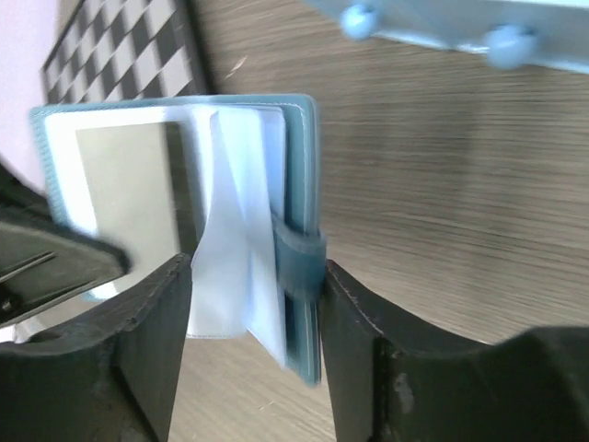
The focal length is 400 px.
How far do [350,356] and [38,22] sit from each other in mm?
749

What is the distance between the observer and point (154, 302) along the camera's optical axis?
0.313 feet

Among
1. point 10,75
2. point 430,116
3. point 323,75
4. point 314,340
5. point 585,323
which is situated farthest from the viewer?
point 10,75

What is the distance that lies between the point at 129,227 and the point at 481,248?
0.572ft

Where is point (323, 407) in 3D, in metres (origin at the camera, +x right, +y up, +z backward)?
(0.019, -0.124, -0.266)

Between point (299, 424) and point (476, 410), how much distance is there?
10.23 inches

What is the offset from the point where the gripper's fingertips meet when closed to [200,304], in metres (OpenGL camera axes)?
(-0.023, -0.017, -0.011)

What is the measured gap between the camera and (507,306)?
7.90 inches

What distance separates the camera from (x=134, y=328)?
8.0 cm

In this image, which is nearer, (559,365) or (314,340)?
(559,365)

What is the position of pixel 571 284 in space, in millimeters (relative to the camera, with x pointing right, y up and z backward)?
(122, -28, -185)

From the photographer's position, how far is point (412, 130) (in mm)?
231

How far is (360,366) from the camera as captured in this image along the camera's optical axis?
0.086 metres

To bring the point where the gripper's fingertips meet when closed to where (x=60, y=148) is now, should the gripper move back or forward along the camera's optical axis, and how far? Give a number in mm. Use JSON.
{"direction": "forward", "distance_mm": 22}

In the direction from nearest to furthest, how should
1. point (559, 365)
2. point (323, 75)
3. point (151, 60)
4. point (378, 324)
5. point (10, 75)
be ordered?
point (559, 365)
point (378, 324)
point (323, 75)
point (151, 60)
point (10, 75)

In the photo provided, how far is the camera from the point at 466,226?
213 mm

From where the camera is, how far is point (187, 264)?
0.443 ft

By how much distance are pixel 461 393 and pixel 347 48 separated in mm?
245

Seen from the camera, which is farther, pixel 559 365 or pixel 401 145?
pixel 401 145

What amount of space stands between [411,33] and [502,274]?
13.5 cm

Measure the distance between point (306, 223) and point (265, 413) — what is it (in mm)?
221

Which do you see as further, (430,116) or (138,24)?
(138,24)

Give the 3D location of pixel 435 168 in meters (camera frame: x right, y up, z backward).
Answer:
(0.076, 0.029, -0.223)

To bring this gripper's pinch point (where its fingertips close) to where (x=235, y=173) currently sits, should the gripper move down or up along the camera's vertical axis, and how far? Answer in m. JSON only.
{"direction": "up", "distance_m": 0.034}

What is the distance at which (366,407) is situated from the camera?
0.081m

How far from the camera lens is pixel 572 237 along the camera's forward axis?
0.608 ft

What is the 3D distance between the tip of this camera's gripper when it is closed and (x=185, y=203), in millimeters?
48
